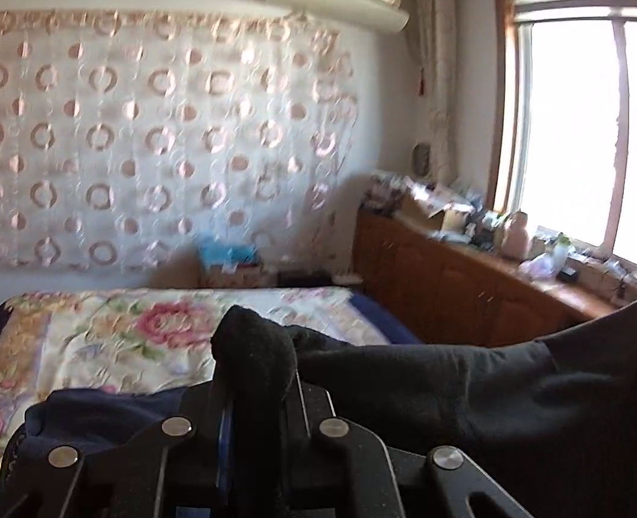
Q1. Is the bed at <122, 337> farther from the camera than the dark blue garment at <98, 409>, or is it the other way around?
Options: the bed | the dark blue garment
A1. the bed

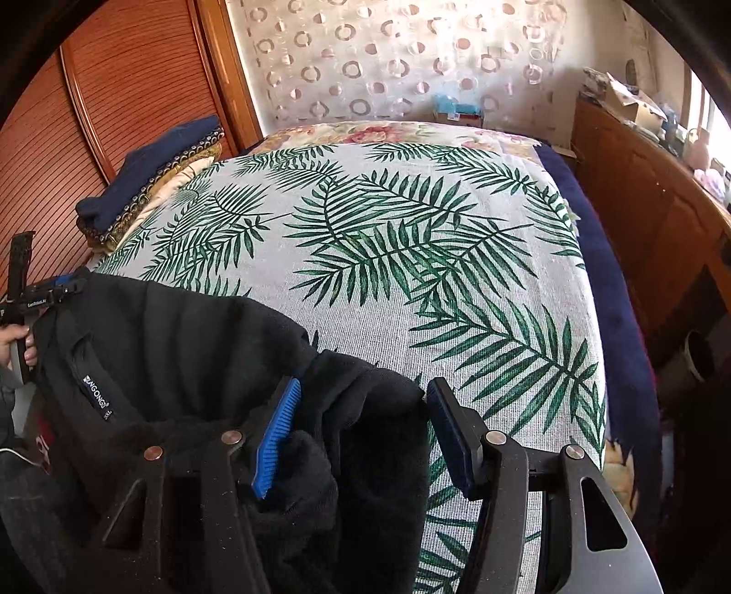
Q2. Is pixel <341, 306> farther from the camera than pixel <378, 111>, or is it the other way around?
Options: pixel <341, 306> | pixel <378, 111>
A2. pixel <378, 111>

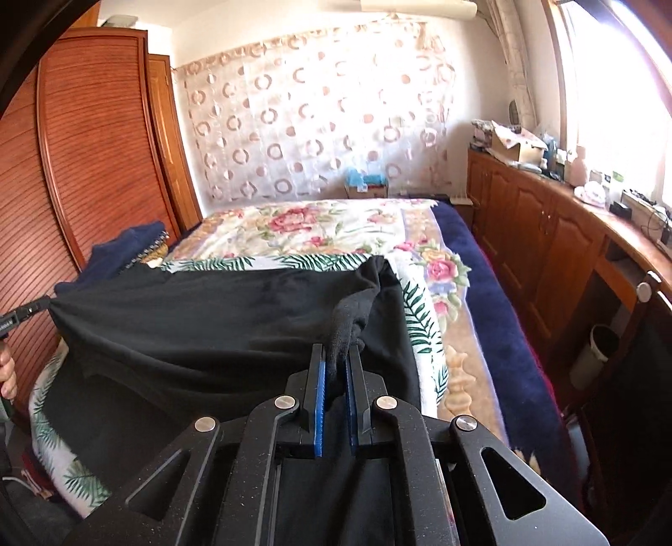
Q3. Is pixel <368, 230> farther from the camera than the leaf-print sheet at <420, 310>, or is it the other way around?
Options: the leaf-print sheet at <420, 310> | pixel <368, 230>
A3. pixel <368, 230>

